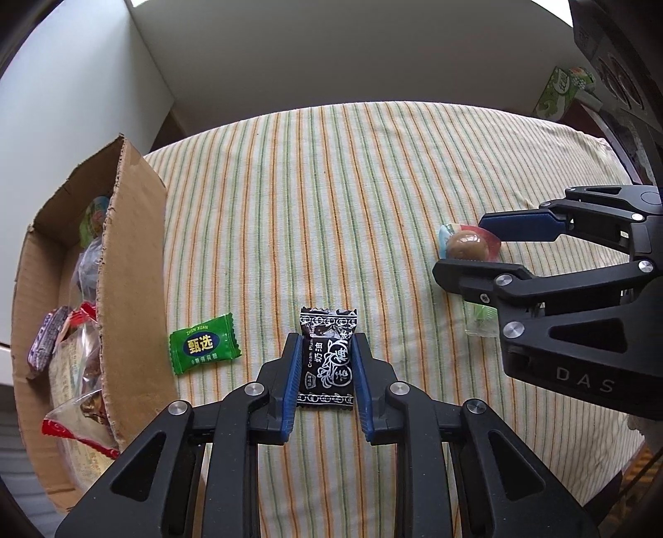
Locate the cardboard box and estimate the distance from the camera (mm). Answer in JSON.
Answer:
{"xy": [133, 265], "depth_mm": 106}

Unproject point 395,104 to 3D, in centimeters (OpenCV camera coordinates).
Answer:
(6.0, -14.7, 17.9)

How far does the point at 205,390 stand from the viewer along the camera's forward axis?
0.118m

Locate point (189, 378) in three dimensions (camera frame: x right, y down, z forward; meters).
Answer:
(-0.078, 0.059, 0.120)

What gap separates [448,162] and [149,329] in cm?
21.9

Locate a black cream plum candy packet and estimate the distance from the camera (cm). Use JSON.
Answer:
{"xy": [327, 358], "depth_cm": 11.5}

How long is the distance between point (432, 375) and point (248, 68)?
0.646 m

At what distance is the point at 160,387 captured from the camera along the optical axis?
0.102m

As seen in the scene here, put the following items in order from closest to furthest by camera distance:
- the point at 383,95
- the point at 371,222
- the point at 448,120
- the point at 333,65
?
the point at 371,222 < the point at 448,120 < the point at 333,65 < the point at 383,95

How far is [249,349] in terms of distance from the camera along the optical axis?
12.5cm

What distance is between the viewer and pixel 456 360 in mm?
115

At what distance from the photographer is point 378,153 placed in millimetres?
162

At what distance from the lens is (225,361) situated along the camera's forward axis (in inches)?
4.86

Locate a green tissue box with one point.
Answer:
[560, 93]

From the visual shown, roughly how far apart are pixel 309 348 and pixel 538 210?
142 millimetres

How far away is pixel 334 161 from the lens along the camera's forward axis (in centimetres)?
16.1

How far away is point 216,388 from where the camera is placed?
11.8cm

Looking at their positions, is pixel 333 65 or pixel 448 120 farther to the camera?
pixel 333 65

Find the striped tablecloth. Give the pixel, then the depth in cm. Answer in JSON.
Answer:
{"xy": [352, 186], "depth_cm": 15.3}

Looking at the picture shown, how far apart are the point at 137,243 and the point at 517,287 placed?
0.591 ft

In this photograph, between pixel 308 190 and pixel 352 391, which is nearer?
pixel 352 391

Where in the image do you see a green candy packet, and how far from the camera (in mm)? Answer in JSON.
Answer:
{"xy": [204, 344], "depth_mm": 122}
